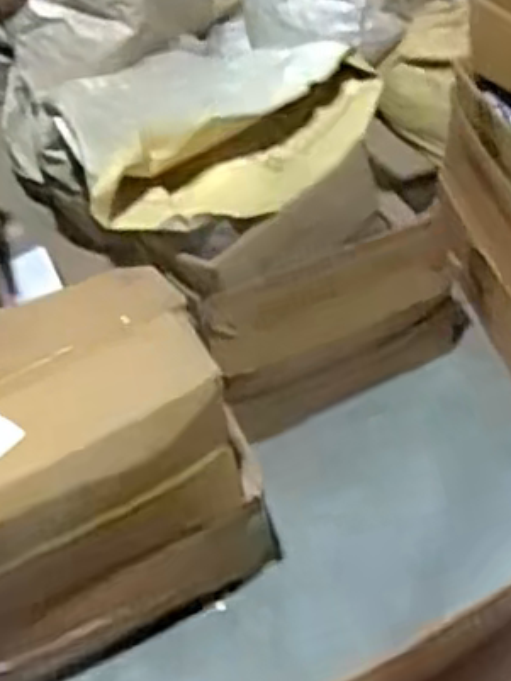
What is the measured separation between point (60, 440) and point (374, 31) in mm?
846

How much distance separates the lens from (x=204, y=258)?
135.7 cm

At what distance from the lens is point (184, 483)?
1.23m

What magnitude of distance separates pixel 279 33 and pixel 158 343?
26.62 inches

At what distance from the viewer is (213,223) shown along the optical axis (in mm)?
1345

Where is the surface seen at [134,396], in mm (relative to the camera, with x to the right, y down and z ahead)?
(-129, 58, 1200)

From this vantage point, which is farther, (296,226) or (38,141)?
(38,141)

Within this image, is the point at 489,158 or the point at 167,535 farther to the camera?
the point at 489,158

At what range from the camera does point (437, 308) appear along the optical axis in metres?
1.61

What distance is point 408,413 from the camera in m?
1.60

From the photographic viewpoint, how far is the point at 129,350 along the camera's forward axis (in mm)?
1242

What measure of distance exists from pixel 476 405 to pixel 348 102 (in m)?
0.49

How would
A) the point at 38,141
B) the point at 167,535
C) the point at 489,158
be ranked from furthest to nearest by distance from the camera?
the point at 38,141
the point at 489,158
the point at 167,535

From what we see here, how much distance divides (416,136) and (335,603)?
0.77 m

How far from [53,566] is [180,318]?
30.3 centimetres

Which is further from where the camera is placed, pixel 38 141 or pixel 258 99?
pixel 38 141

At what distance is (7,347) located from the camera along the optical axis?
126.4 centimetres

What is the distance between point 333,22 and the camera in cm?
166.6

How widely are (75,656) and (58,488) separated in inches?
13.23

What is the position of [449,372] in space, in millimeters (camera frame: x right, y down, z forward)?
(290, 47, 1625)

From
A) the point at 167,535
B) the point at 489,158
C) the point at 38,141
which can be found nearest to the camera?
the point at 167,535

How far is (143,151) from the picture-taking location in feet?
4.39

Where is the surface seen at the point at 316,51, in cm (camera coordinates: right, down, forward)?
(8.4, -40.2, 147.6)
